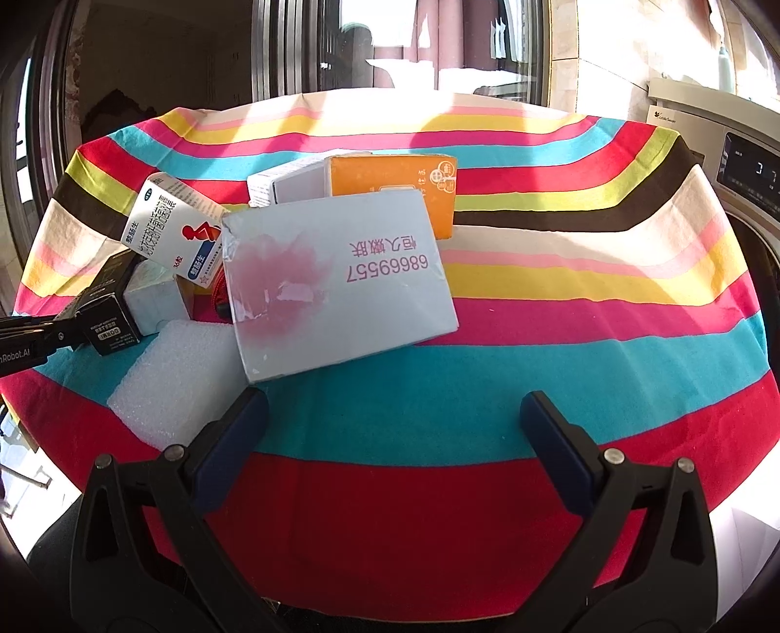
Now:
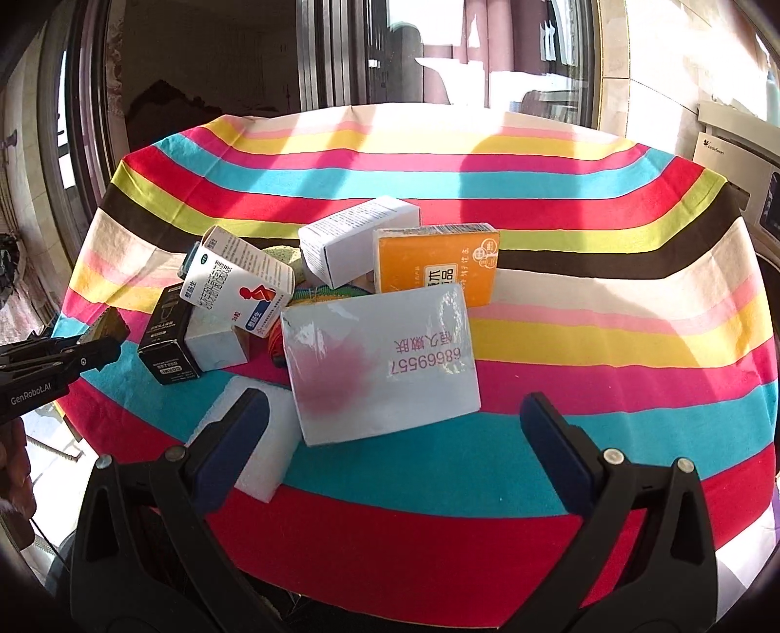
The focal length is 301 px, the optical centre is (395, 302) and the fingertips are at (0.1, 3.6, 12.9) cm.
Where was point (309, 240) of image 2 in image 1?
[258, 183]
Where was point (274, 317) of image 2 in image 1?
[218, 261]
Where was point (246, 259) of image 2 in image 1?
[192, 199]
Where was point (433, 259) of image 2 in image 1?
[388, 179]
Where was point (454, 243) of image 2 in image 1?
[409, 164]
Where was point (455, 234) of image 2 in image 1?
[410, 156]
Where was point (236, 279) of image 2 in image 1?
[179, 216]
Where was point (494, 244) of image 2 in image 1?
[451, 167]
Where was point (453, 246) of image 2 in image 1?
[409, 167]
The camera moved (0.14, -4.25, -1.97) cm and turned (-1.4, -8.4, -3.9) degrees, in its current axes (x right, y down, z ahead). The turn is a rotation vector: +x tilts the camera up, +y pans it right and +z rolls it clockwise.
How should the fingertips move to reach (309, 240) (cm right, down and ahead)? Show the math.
In image 1: (258, 183)
Lens distortion: too large to triangulate
Depth by eye ≈ 19.1 cm
Right of the camera ≈ -5.7 cm
Down from the camera ≈ -4.1 cm
Offset = (right, down, depth) - fingertips = (-5.7, -4.1, 19.1) - (0.1, 3.6, 12.9) = (-5.8, -7.7, 6.2) cm
Between the fingers? no
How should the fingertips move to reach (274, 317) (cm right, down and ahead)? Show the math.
In image 1: (218, 261)
Lens distortion: too large to triangulate
Depth by eye ≈ 18.1 cm
Right of the camera ≈ -7.7 cm
Down from the camera ≈ 0.9 cm
Offset = (right, down, depth) - fingertips = (-7.7, 0.9, 18.1) - (0.1, 3.6, 12.9) = (-7.8, -2.7, 5.2) cm
Between the fingers? no
